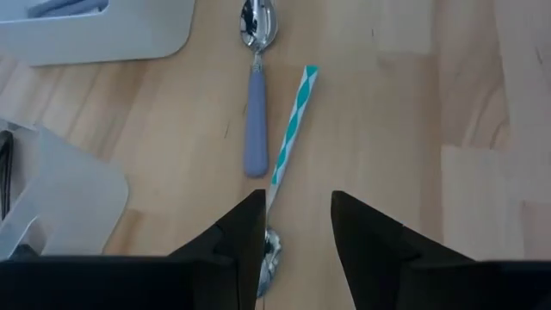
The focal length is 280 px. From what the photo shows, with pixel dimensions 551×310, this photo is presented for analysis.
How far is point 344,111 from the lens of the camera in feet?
0.701

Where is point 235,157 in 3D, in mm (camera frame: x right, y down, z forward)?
(-32, -1, 213)

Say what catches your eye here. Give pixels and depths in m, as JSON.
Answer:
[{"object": "purple handle", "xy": [256, 129], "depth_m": 0.213}]

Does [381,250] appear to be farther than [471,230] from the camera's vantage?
No

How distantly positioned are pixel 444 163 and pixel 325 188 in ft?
0.275

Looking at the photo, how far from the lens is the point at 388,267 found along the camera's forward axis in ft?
0.210

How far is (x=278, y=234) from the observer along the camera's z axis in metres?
0.189

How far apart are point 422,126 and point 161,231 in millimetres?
204

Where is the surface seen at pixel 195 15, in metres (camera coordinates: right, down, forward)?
(-0.079, -0.139, 0.270)

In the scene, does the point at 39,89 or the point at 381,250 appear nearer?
the point at 381,250

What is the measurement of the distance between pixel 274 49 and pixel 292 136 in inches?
3.42

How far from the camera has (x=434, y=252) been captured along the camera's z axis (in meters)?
0.061

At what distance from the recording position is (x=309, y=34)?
0.243 metres

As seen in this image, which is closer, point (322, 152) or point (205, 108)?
point (322, 152)

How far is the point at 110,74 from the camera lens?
25.8cm

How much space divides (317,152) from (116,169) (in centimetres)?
15.8

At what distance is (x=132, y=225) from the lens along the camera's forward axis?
0.204m

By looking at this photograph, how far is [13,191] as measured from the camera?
224mm
